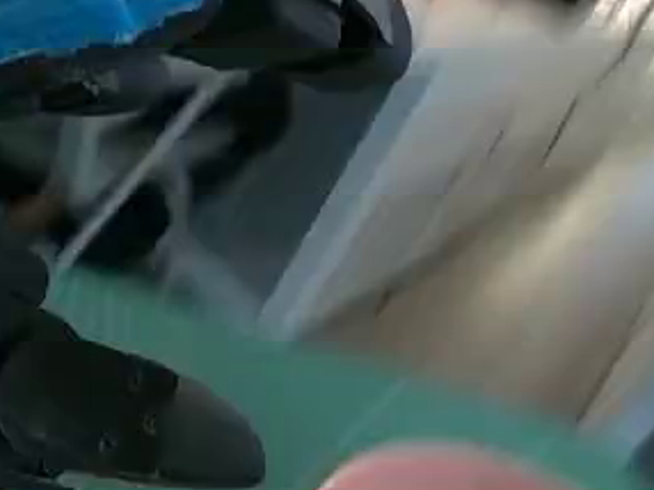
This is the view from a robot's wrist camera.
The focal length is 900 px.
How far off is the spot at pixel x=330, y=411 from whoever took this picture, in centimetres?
49.1 centimetres
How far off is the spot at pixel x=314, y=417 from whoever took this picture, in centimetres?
47.8 centimetres
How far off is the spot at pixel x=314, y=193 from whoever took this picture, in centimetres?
132.9 centimetres
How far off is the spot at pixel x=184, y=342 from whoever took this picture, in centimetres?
47.5 centimetres
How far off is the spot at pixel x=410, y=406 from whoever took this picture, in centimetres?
53.2 centimetres
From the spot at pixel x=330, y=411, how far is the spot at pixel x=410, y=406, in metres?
0.062 metres
